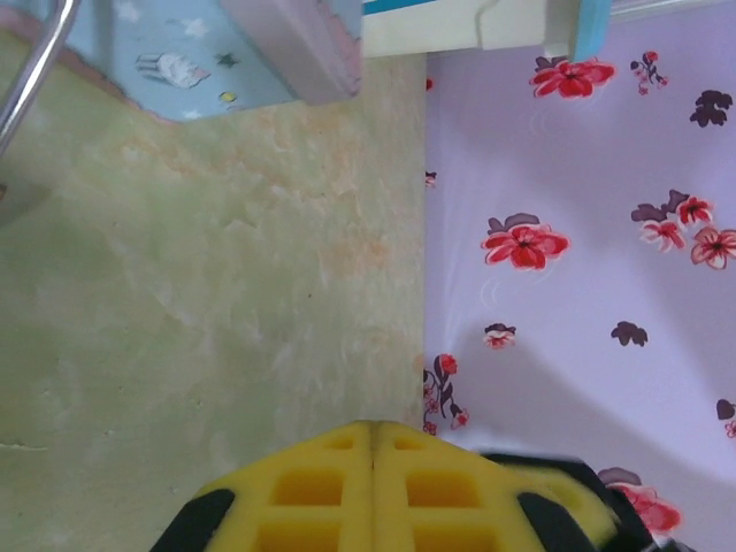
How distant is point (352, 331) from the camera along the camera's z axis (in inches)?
13.73

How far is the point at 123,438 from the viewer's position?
5.72 inches

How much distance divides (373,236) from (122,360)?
0.281 metres

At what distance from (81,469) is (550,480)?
139 millimetres

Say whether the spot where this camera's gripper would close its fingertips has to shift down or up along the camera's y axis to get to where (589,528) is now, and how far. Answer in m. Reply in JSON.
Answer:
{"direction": "down", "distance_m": 0.039}

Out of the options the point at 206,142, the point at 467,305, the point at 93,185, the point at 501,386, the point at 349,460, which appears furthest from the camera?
the point at 467,305

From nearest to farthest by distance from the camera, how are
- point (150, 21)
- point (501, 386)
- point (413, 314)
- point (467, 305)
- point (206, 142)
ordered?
point (150, 21), point (206, 142), point (413, 314), point (501, 386), point (467, 305)

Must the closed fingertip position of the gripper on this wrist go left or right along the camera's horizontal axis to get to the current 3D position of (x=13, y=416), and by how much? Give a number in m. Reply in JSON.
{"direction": "left", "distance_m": 0.091}

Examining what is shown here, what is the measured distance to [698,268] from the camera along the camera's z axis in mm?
586

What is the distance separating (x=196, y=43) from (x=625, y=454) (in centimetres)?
64.6

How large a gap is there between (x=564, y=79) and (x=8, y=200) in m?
0.760

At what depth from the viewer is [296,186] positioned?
0.268m

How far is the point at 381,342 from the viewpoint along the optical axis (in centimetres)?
41.6

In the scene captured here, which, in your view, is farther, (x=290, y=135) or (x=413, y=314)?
(x=413, y=314)

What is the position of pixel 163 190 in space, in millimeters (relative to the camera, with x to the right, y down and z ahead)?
(-76, -32, 167)

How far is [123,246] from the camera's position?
14.9 cm

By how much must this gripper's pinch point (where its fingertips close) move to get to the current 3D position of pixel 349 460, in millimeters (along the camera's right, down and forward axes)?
(-4, 0, -22)

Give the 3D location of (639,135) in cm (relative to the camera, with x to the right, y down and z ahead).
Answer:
(39.2, -20.3, 64.5)

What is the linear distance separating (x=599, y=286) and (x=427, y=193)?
289 mm

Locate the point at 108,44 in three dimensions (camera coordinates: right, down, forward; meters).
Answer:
(-0.070, -0.063, 0.121)

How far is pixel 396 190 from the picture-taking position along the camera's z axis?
1.629 feet

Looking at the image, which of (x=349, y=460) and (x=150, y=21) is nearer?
(x=349, y=460)

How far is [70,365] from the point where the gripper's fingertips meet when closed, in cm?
9.3

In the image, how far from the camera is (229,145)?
0.207m

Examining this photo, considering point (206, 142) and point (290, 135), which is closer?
point (206, 142)

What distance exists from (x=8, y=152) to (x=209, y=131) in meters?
0.088

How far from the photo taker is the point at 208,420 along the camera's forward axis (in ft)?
0.607
